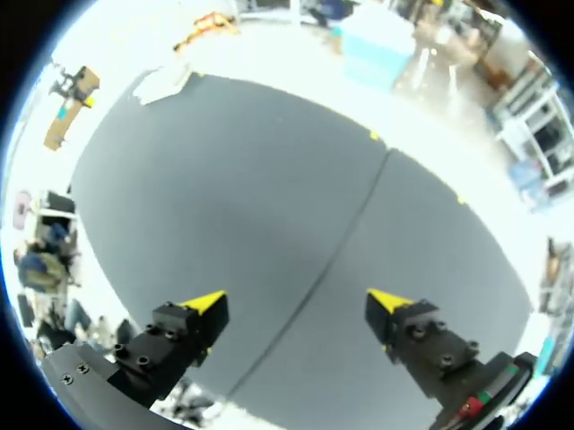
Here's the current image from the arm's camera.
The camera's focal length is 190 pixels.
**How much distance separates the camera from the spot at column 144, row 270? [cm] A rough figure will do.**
32 centimetres

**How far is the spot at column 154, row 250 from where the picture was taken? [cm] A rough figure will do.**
33 centimetres

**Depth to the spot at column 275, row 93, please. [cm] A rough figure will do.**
39 centimetres

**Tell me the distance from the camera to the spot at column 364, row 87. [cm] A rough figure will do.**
40 centimetres

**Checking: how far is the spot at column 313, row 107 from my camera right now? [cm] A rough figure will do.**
38 centimetres

